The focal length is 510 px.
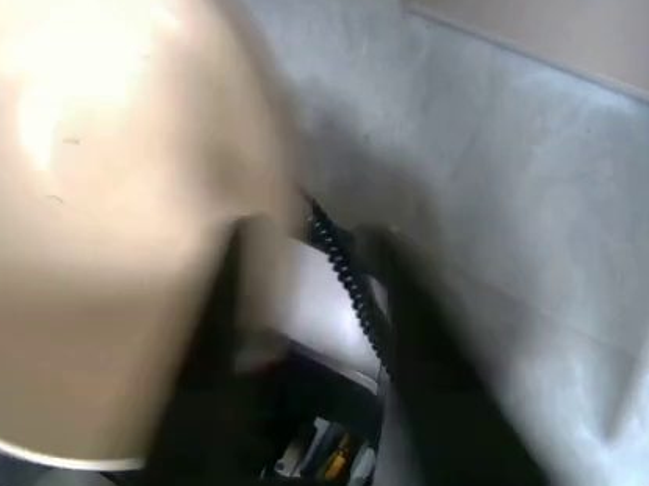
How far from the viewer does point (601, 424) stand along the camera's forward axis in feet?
2.087

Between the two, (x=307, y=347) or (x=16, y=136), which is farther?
(x=307, y=347)

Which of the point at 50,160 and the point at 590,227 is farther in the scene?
the point at 590,227

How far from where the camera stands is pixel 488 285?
65.5 cm

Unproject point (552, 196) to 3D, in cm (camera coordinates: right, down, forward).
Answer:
(26.4, -5.4, 62.8)

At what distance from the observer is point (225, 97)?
13.1cm

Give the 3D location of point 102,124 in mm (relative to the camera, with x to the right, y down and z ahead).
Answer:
(-63, -34, 141)

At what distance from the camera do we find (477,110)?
636mm

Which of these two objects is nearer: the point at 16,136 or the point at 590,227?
the point at 16,136

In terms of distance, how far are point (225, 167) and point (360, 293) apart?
0.319m

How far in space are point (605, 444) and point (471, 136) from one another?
39.8 centimetres

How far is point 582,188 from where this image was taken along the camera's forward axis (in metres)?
0.620

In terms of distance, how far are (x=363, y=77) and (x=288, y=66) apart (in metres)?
0.101

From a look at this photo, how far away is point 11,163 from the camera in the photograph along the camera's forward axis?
144 millimetres

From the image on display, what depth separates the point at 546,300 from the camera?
0.642 metres

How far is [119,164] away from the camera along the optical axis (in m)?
0.144

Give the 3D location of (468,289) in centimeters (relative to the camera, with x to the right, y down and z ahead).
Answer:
(17.7, 5.9, 66.0)

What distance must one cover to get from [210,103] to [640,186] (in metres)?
0.606

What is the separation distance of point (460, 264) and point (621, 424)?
0.258 metres

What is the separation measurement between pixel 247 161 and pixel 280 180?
0.012 m

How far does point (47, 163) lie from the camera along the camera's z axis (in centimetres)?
14.6
